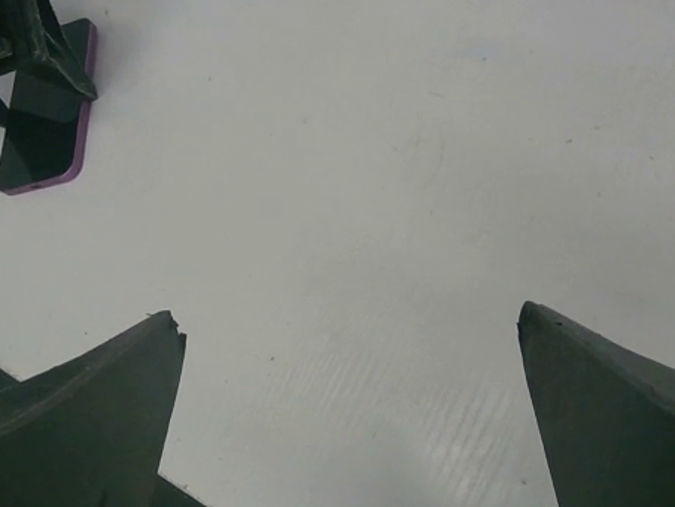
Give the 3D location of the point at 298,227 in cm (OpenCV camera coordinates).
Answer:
(-2.3, -1.6, 35.1)

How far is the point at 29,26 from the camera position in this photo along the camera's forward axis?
362 mm

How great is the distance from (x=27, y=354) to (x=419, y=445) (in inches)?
10.18

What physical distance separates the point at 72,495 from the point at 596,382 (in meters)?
0.090

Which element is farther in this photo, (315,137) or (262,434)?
(315,137)

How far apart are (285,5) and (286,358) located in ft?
0.855

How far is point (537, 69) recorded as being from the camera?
1.120 feet

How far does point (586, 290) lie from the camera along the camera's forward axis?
287 millimetres

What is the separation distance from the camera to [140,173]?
40.5cm

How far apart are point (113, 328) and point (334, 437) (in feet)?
0.524

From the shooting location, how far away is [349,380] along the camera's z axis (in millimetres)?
307

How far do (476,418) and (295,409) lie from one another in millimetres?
94

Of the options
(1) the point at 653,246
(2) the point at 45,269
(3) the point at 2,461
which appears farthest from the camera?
(2) the point at 45,269

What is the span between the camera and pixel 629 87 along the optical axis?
319mm

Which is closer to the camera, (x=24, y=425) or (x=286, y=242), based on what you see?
(x=24, y=425)

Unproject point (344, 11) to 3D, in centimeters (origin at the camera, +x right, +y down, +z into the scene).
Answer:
(0.5, -16.9, 40.4)

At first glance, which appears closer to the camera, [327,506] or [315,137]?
[327,506]

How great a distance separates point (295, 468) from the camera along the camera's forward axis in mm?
298

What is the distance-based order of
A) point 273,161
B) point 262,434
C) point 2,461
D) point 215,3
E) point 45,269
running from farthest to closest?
point 215,3
point 45,269
point 273,161
point 262,434
point 2,461

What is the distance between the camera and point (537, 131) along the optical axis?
12.87 inches

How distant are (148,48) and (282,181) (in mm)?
180

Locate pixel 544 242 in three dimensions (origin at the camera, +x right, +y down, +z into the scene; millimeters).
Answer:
(109, -6, 302)

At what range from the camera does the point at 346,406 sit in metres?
0.302
